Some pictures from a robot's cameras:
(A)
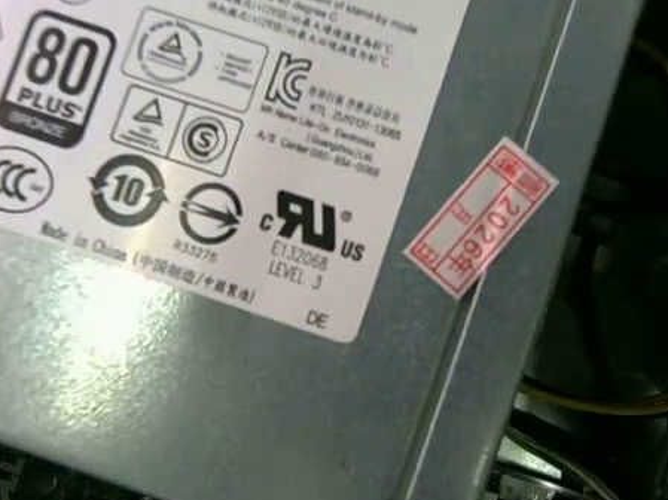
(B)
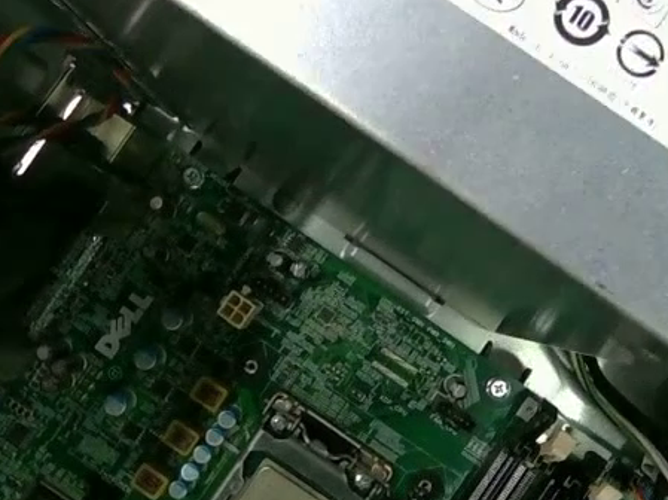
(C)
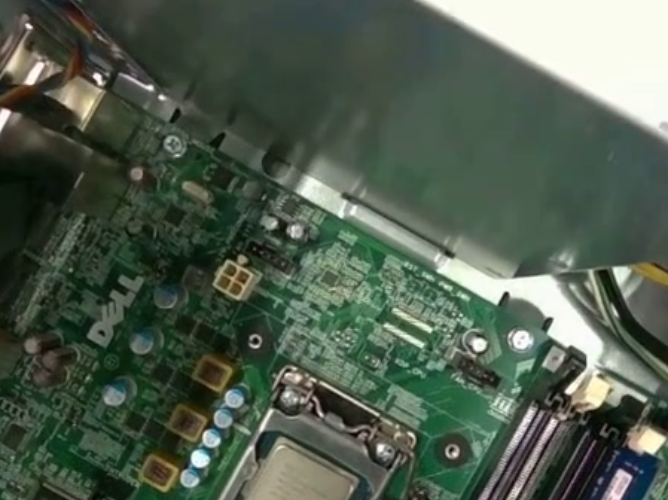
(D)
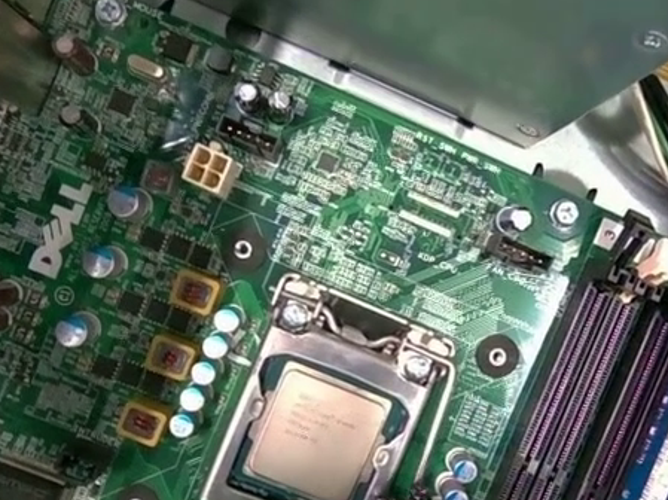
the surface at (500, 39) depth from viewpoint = 12 cm
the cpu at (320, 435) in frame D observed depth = 15 cm
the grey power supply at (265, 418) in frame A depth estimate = 5 cm
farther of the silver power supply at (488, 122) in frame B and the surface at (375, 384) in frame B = The surface at (375, 384) in frame B
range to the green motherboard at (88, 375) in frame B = 21 cm
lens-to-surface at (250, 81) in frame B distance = 9 cm
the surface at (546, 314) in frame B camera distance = 10 cm
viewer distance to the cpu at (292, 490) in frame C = 19 cm
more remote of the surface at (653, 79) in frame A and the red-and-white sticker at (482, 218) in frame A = The surface at (653, 79) in frame A
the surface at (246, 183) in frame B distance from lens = 23 cm
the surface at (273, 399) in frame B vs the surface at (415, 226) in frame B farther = The surface at (273, 399) in frame B
